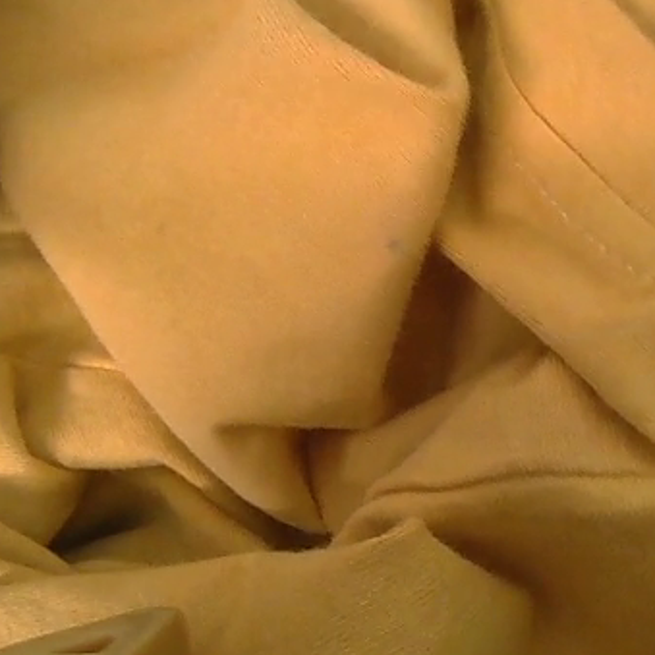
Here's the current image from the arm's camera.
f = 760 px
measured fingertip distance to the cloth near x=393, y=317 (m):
0.04
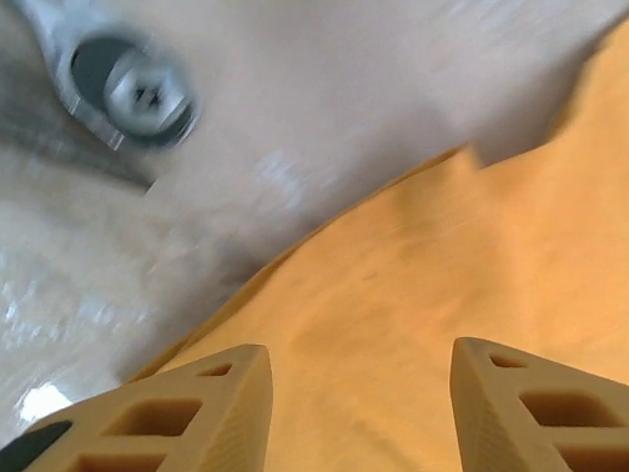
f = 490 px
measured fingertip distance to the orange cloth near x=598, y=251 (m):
0.16
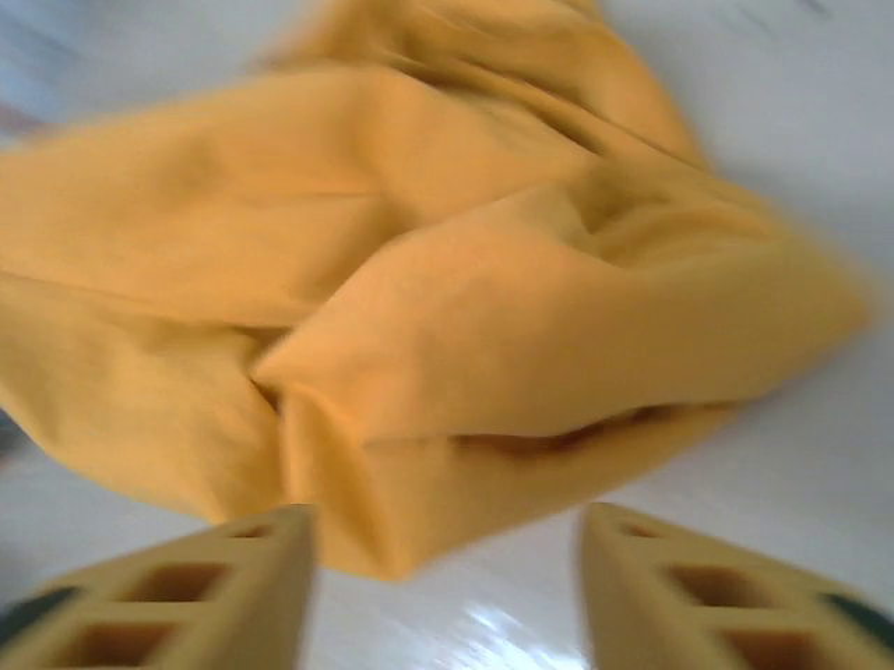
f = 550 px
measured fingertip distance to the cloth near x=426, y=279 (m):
0.07
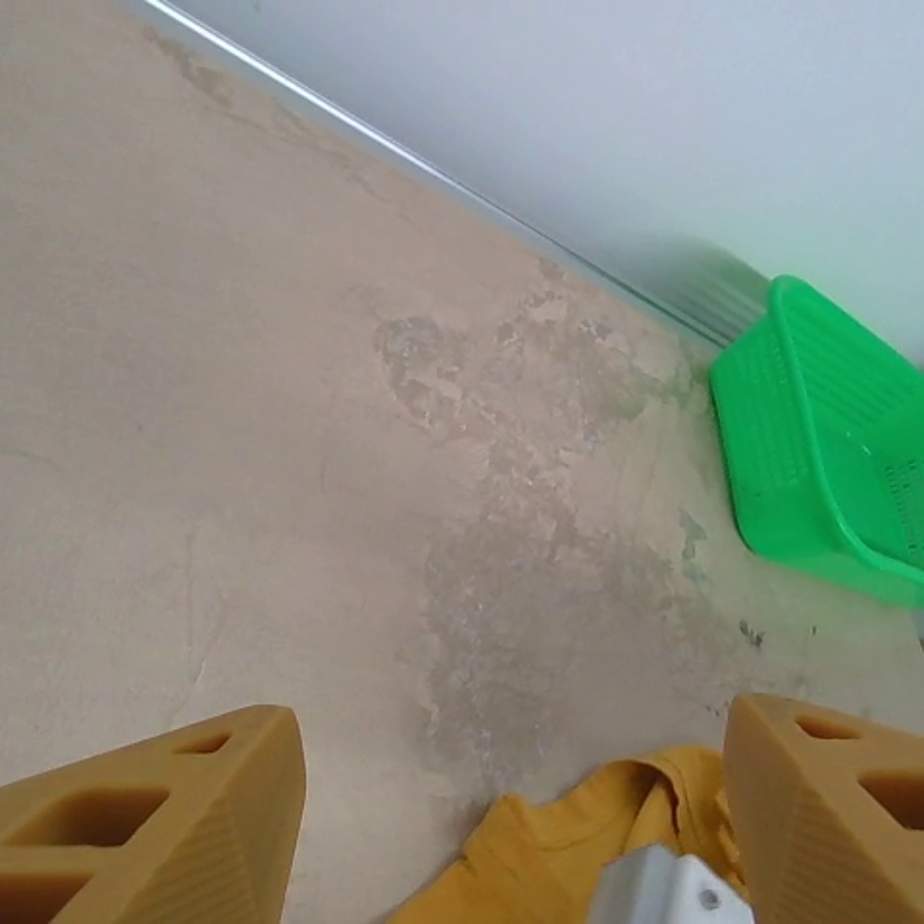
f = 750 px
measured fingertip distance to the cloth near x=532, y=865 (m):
0.30
